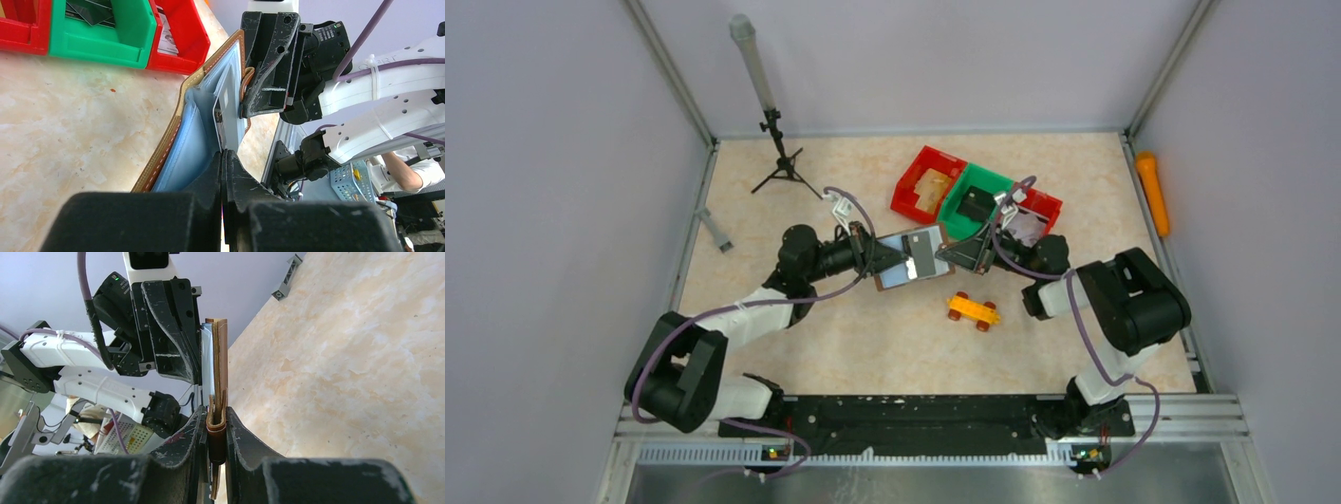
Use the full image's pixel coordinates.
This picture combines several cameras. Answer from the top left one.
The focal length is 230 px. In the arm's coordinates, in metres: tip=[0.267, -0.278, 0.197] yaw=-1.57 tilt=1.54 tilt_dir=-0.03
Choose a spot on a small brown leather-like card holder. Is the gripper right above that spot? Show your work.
Small brown leather-like card holder: pixel (191, 136)
Where the gripper would land: (110, 214)
Error right in the image ≈ -0.041 m, ignoring height (the point only appears right of the landing spot because of the viewpoint)
Error up in the image ≈ -0.014 m, ignoring height (the point only appears above the landing spot because of the viewpoint)
Image right, in the arm's axes = (cos(yaw), sin(yaw)) = (cos(-1.57), sin(-1.57)) = (0.001, -1.000)
Image up, in the arm's axes = (-sin(yaw), cos(yaw)) = (1.000, 0.001)
Move = error right × image right + error up × image up = -0.041 × (0.001, -1.000) + (-0.014) × (1.000, 0.001) = (-0.014, 0.041) m
Target = tip + move = (0.267, -0.278) + (-0.014, 0.041) = (0.253, -0.237) m
Length of the move = √((-0.014)² + 0.041²) = 0.043 m
Lined up (within 0.02 m)? 0.043 ≥ 0.02, so no
